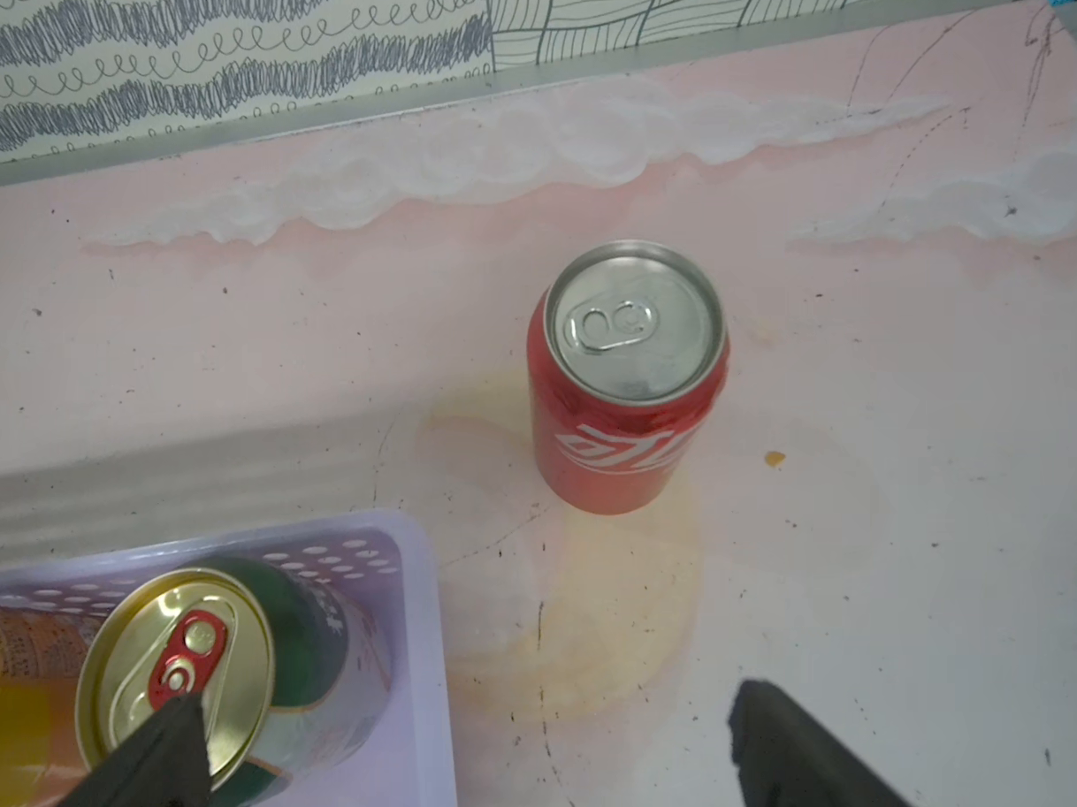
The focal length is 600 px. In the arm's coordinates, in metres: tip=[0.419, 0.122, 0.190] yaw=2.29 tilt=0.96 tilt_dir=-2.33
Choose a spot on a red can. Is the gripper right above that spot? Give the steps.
Red can: at (627, 387)
Going straight down, the gripper lands at: (521, 721)
Offset right in the picture ≈ 0.040 m
Offset up in the picture ≈ 0.082 m
Picture right, in the arm's axes = (cos(yaw), sin(yaw)) = (cos(2.29), sin(2.29)) = (-0.659, 0.752)
Picture up, in the arm's axes = (-sin(yaw), cos(yaw)) = (-0.752, -0.659)
Move = offset right × picture right + offset up × picture up = 0.040 × (-0.659, 0.752) + 0.082 × (-0.752, -0.659) = (-0.088, -0.024) m
New position = tip + move = (0.419, 0.122) + (-0.088, -0.024) = (0.331, 0.098) m
Length of the move = √((-0.088)² + (-0.024)²) = 0.091 m
Lined up (within 0.02 m)? 0.091 ≥ 0.02, so no
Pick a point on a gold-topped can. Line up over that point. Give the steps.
Gold-topped can: at (194, 670)
Going straight down, the gripper lands at: (521, 721)
Offset right in the picture ≈ -0.080 m
Offset up in the picture ≈ 0.010 m
Picture right, in the arm's axes = (cos(yaw), sin(yaw)) = (cos(2.29), sin(2.29)) = (-0.659, 0.752)
Picture up, in the arm's axes = (-sin(yaw), cos(yaw)) = (-0.752, -0.659)
Move = offset right × picture right + offset up × picture up = -0.080 × (-0.659, 0.752) + 0.010 × (-0.752, -0.659) = (0.045, -0.067) m
New position = tip + move = (0.419, 0.122) + (0.045, -0.067) = (0.464, 0.055) m
Length of the move = √(0.045² + (-0.067)²) = 0.081 m
Lined up before moving (within 0.02 m)? 0.081 ≥ 0.02, so no
